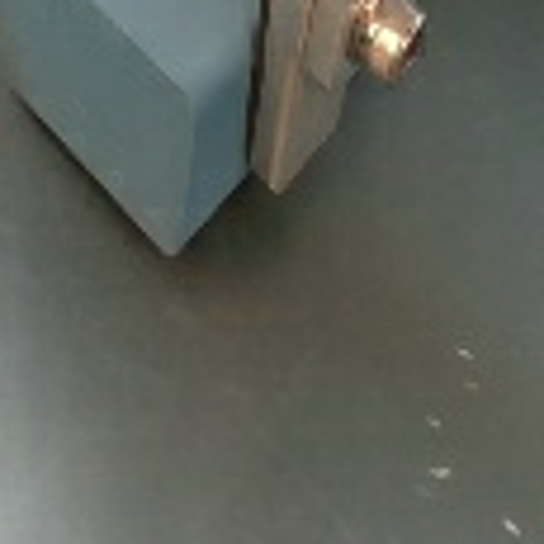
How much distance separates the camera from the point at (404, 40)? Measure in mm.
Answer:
108
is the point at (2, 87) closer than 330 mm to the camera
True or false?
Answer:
True
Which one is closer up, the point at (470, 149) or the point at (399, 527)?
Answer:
point at (399, 527)
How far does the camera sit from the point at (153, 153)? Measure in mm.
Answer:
122
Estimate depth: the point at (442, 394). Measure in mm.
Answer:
145
